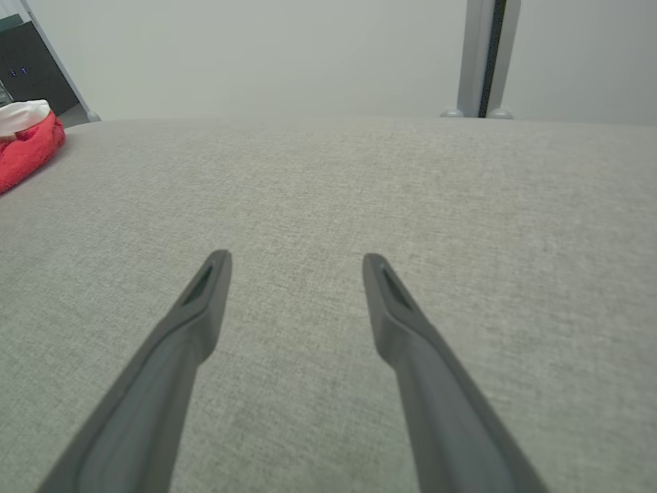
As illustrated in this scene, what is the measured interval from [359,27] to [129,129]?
0.38m

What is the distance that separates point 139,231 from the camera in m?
0.22

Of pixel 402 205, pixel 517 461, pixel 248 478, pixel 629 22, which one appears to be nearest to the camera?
pixel 517 461

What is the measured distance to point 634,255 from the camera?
16.0 cm

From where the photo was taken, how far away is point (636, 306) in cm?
14.1

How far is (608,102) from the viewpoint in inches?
19.10

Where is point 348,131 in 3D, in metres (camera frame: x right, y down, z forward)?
(0.018, -0.104, 0.306)

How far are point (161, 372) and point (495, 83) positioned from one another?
60.8cm

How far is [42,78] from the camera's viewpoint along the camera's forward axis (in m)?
1.83

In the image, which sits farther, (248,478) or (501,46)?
(501,46)

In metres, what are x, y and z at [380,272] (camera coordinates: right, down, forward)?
(0.015, 0.008, 0.099)

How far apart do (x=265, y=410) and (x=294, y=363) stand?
0.02 metres

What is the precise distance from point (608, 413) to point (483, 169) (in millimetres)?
155

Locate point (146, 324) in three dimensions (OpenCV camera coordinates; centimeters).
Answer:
(-9.3, 4.0, 16.5)

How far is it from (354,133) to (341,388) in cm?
23.2

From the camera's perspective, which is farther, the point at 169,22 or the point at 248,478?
the point at 169,22

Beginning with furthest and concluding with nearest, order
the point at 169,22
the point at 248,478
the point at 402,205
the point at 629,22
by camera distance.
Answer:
1. the point at 169,22
2. the point at 629,22
3. the point at 402,205
4. the point at 248,478

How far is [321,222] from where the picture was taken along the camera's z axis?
0.668 feet

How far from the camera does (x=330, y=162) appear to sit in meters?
0.26

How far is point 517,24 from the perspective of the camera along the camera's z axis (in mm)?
465

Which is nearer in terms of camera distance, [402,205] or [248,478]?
[248,478]

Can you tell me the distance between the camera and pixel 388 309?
0.281ft
